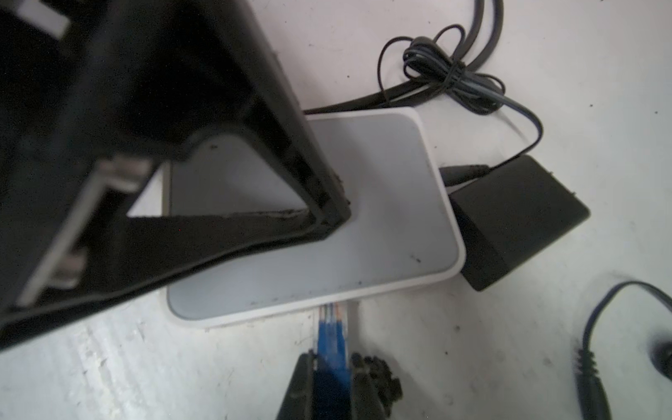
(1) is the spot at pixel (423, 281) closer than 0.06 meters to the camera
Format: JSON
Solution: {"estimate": false}
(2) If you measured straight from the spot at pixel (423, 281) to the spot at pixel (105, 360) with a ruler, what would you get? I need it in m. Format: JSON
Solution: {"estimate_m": 0.112}
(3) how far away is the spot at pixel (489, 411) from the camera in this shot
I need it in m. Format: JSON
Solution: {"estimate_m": 0.110}
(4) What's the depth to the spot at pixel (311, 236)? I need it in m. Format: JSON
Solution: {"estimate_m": 0.094}
